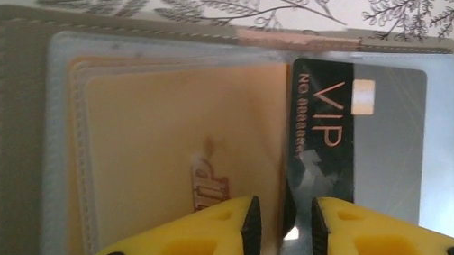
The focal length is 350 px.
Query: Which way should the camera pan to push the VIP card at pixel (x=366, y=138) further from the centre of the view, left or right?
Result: left
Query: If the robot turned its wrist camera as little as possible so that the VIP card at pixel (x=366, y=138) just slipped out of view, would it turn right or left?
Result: left
